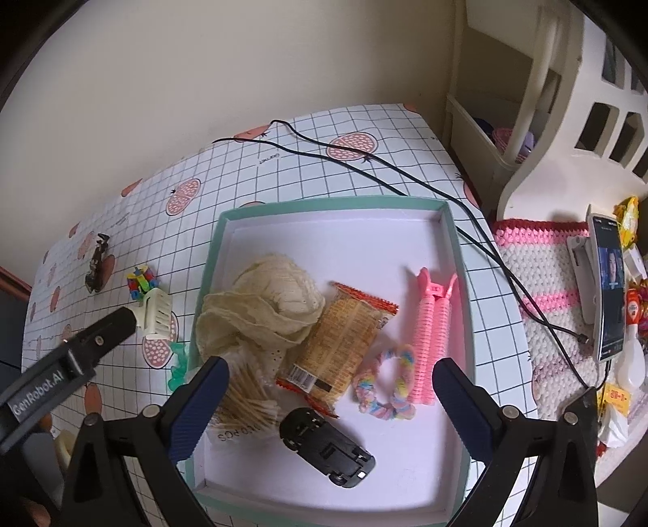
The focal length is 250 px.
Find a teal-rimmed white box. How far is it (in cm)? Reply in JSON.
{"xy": [456, 251], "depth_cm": 19.3}
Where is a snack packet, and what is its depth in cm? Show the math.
Location: (344, 345)
Edge pixels: (311, 329), (362, 360)
Apparent size = √((362 - 311)² + (360 - 329)²) = 60 px
Physical size ≈ 4.4 cm
Depth = focal length · physical size / apparent size = 250 · 4.4 / 60 = 18.3 cm
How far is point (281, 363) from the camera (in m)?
0.19
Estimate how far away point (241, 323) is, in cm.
17.0
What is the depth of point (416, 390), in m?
0.16
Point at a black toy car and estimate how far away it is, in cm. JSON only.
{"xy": [328, 446], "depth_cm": 15.1}
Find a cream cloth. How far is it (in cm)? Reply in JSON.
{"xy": [267, 307], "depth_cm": 18.1}
